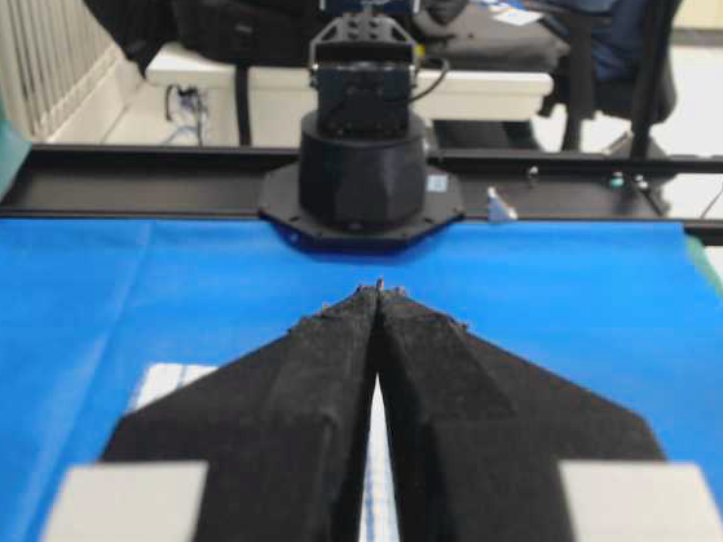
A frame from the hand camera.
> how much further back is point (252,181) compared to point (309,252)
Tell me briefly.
154 millimeters more distance.
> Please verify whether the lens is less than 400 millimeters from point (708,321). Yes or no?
no
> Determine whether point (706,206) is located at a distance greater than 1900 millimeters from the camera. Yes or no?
no
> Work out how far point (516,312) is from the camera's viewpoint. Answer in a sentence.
The depth is 713 millimeters.
